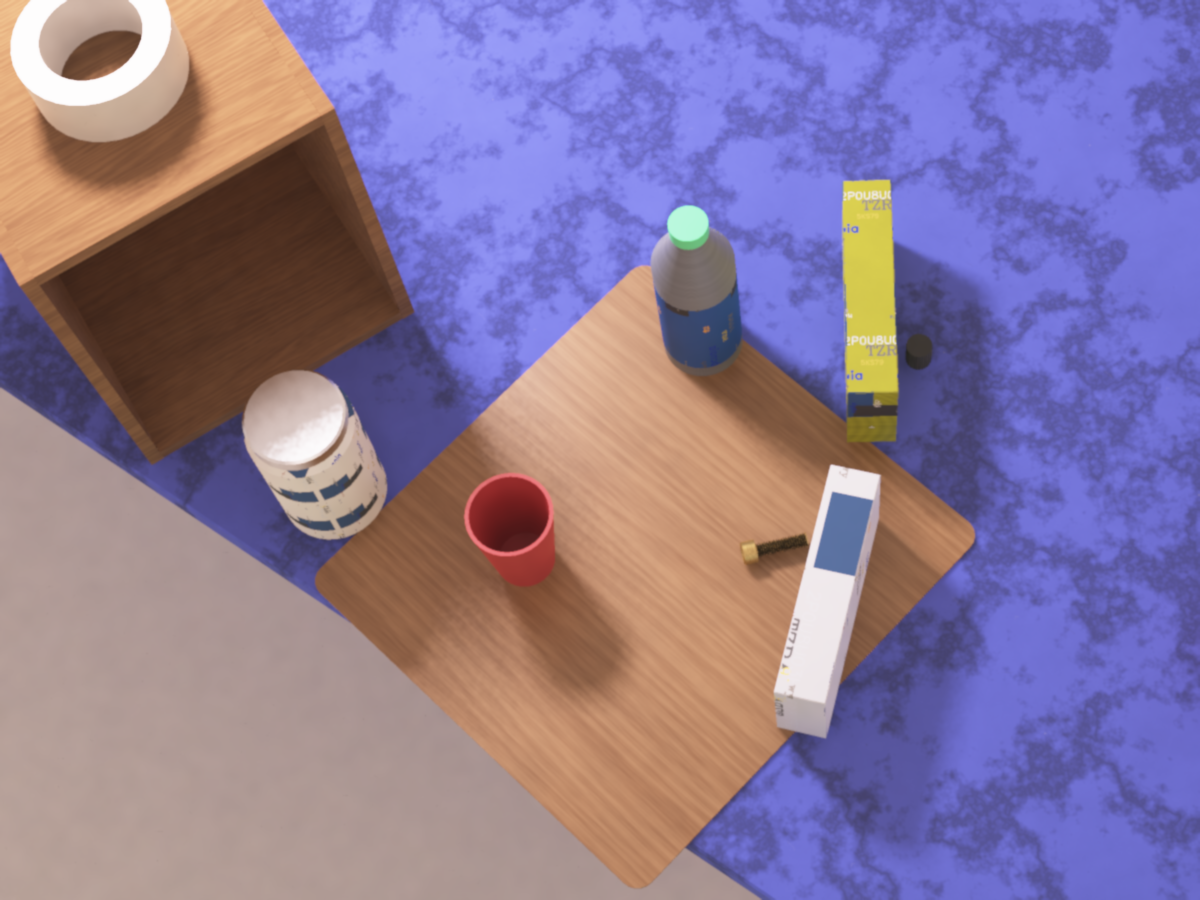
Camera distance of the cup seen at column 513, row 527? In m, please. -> That's 1.70 m.
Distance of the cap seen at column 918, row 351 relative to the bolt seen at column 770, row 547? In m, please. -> The distance is about 0.20 m.
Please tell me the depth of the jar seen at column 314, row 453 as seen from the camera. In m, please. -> Roughly 1.59 m.
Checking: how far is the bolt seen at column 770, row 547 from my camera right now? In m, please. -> About 1.68 m from the camera.
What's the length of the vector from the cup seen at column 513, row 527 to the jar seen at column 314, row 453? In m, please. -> Straight line: 0.19 m.
